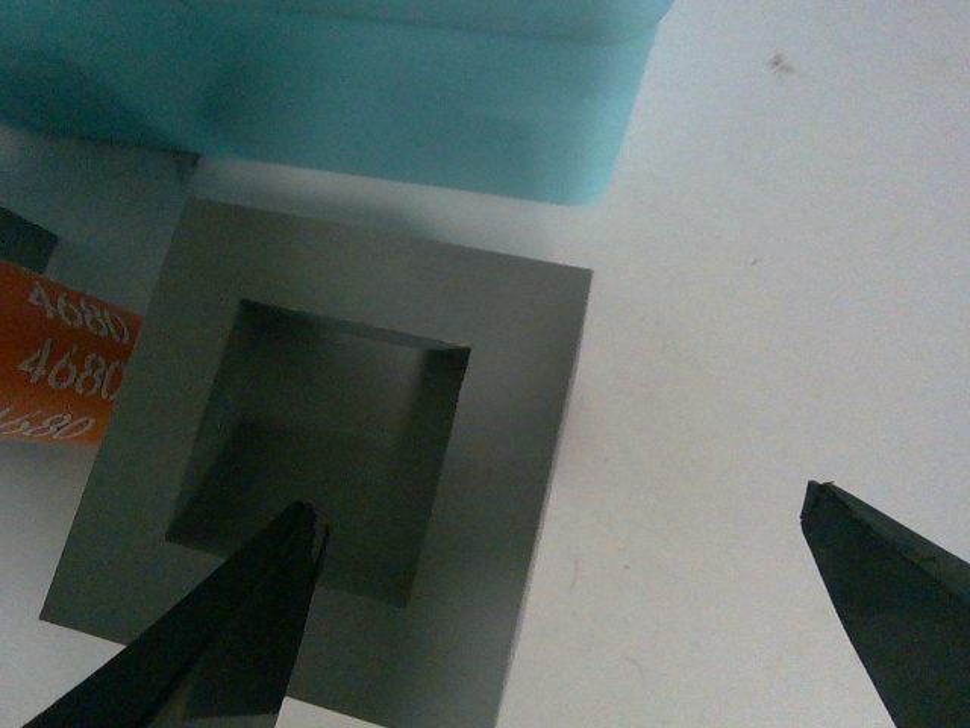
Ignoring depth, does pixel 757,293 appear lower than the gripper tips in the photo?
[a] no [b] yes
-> a
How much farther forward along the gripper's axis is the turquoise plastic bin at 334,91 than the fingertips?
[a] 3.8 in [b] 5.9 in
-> a
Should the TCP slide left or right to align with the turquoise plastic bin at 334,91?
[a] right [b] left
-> b
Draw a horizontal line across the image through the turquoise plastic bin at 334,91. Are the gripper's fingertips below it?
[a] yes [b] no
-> a
